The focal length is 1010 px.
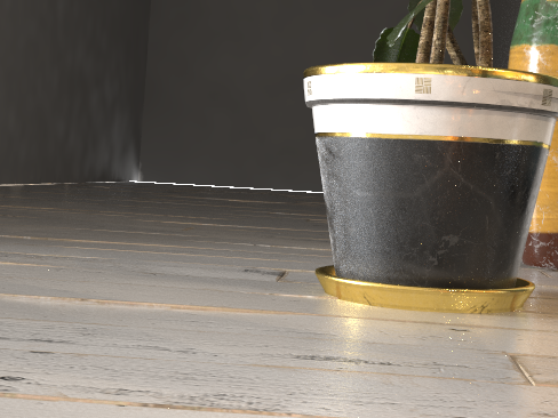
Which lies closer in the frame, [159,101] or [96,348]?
[96,348]

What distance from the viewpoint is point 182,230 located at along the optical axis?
8.14 ft

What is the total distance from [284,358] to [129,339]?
15 cm

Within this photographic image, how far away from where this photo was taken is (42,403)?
0.68 m

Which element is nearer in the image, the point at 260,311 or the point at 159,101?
the point at 260,311

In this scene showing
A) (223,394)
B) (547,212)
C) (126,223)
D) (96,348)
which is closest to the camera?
(223,394)

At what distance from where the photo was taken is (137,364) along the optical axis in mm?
817

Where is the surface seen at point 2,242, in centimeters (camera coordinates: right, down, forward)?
(-49, 6, 184)

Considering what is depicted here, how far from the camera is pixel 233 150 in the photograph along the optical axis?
7854mm

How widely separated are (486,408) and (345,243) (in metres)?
0.58

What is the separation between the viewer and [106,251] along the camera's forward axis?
70.0 inches

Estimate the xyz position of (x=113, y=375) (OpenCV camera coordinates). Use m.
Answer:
(-0.12, 0.12, 0.77)

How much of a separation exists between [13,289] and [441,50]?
0.61 meters

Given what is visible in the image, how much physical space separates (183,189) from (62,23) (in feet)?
4.13

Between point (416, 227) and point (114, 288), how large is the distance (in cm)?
38

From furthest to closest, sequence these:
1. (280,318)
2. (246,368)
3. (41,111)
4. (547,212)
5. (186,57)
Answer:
1. (186,57)
2. (41,111)
3. (547,212)
4. (280,318)
5. (246,368)

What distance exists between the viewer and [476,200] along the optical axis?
1.22 m

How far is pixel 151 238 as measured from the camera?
214 centimetres

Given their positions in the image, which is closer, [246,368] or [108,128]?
[246,368]

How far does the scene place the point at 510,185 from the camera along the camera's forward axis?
1238 mm

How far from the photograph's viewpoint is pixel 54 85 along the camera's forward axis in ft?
18.8

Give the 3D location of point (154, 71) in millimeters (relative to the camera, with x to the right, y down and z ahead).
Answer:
(-969, -1077, 7891)

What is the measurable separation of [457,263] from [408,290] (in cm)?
7
